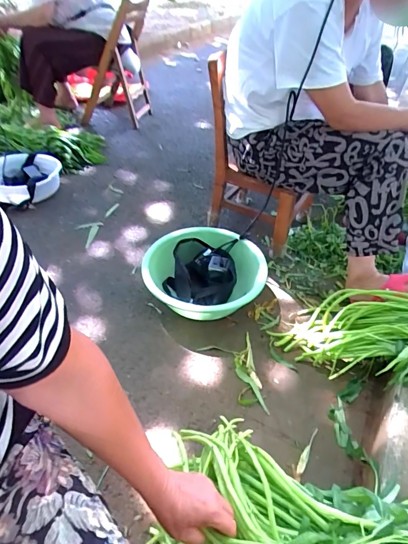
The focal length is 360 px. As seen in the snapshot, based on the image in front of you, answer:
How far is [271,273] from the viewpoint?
116.3 centimetres

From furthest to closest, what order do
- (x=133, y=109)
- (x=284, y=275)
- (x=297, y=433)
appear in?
(x=133, y=109) → (x=284, y=275) → (x=297, y=433)

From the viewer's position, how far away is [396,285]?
96.9 cm

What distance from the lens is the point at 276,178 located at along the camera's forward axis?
1.00m

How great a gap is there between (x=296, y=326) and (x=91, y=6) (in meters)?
1.77

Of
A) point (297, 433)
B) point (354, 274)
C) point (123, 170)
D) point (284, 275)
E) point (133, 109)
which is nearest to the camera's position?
point (297, 433)

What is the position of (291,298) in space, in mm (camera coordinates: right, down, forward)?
(266, 79, 1080)

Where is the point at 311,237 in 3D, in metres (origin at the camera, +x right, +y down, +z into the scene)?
(0.370, -0.118, 1.234)

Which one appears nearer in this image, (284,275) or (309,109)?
(309,109)

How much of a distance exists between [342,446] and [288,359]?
22.9cm

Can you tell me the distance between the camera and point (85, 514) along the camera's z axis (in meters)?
0.32

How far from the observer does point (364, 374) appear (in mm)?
884

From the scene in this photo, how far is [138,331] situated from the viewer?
100.4 centimetres

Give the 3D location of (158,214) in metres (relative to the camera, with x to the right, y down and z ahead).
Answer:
(-0.171, -0.219, 1.351)

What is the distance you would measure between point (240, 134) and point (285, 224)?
1.042 feet

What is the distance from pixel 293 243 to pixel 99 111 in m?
1.50

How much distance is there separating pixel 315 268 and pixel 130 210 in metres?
0.72

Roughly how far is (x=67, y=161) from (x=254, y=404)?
132.0 cm

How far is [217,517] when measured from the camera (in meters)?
0.44

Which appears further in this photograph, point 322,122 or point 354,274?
point 354,274

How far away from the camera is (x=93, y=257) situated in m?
1.20

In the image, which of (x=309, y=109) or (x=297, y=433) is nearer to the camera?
(x=297, y=433)

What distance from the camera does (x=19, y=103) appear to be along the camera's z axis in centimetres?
205.0
